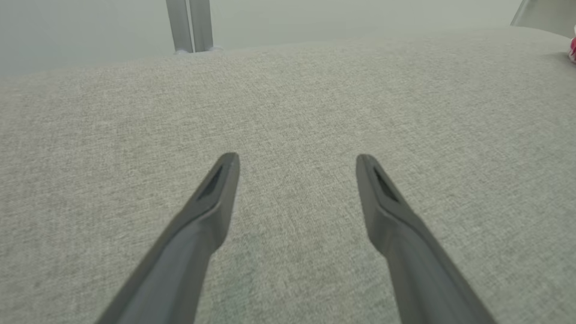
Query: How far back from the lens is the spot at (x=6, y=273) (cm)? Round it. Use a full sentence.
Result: Relative to the camera, the spot at (x=6, y=273) sits at a depth of 11 centimeters.
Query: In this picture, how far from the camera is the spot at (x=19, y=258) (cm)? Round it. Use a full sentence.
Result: Along the camera's viewing axis, the spot at (x=19, y=258) is 11 centimeters out.
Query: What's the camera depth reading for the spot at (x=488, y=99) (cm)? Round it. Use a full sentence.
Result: Relative to the camera, the spot at (x=488, y=99) sits at a depth of 24 centimeters.
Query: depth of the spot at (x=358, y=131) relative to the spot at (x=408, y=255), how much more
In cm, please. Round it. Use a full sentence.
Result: The front-to-back separation from the spot at (x=408, y=255) back to the spot at (x=358, y=131) is 12 centimeters.
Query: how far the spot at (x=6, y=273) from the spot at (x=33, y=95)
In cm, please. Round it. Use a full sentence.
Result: The straight-line distance between the spot at (x=6, y=273) and the spot at (x=33, y=95) is 15 centimeters.
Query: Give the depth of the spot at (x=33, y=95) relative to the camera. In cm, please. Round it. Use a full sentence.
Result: The depth of the spot at (x=33, y=95) is 20 centimeters.
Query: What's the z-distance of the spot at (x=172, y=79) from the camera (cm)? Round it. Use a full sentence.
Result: Measured from the camera, the spot at (x=172, y=79) is 23 centimeters away.
